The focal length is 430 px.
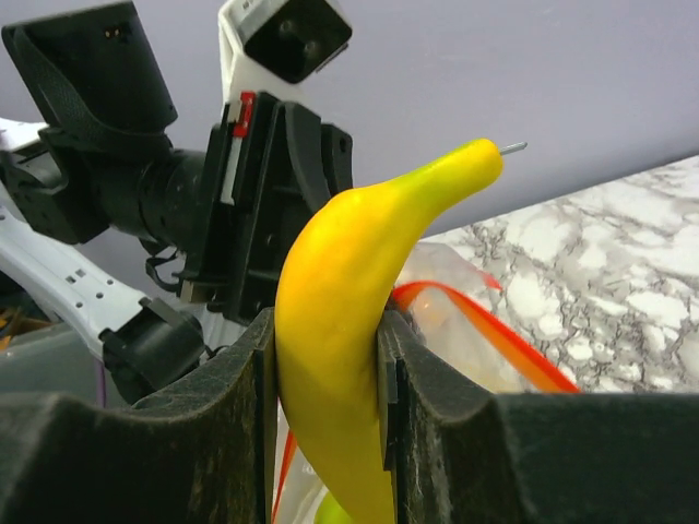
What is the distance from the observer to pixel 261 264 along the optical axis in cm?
19.1

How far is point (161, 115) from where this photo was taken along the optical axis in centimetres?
21.9

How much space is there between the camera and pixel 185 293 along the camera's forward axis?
7.20 inches

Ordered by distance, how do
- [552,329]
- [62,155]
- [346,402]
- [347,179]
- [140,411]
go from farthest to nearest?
[552,329], [62,155], [347,179], [346,402], [140,411]

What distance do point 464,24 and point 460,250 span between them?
0.297 meters

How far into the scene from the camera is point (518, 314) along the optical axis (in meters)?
0.472

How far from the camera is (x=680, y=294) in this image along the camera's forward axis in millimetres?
429

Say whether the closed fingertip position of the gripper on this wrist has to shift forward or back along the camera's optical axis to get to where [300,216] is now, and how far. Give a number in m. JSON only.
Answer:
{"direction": "forward", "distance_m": 0.041}

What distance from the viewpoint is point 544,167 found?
65.9 cm

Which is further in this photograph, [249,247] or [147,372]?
[147,372]

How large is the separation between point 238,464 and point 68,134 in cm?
21.7

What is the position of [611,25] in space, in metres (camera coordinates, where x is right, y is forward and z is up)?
(0.344, 0.563, 0.316)

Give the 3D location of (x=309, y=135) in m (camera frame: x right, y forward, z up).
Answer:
(-0.018, 0.188, 0.056)

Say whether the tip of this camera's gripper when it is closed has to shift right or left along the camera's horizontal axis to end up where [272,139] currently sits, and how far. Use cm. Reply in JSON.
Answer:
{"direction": "left", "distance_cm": 2.7}

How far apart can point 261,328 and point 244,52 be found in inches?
5.03

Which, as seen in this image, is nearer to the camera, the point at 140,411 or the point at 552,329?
the point at 140,411

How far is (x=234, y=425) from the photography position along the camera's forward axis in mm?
75

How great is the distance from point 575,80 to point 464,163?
23.14 inches

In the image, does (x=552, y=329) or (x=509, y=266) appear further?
(x=509, y=266)

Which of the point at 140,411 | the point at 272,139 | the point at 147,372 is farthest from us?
the point at 147,372

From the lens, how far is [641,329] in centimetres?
40.9

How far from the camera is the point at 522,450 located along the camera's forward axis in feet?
0.118

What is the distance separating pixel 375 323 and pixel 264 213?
8.7 cm

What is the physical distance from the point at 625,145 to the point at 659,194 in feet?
0.361

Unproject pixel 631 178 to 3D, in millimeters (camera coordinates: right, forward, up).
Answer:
(416, 632, 127)

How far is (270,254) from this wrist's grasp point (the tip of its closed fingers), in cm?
5.7

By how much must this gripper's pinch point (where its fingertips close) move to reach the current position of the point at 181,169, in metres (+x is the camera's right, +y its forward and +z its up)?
(-0.078, 0.064, 0.065)
